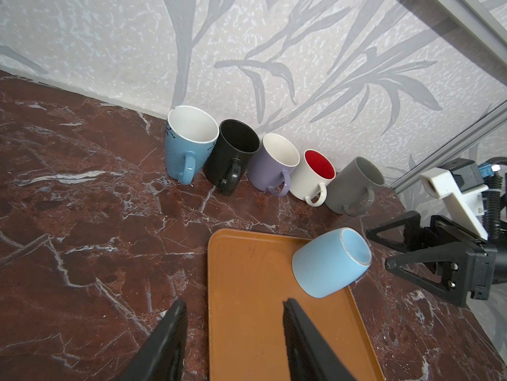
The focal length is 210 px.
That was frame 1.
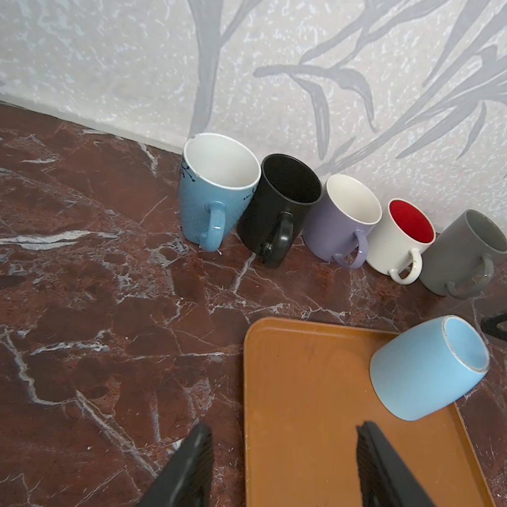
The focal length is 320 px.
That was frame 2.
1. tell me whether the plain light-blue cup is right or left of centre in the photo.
right
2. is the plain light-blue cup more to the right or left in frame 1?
right
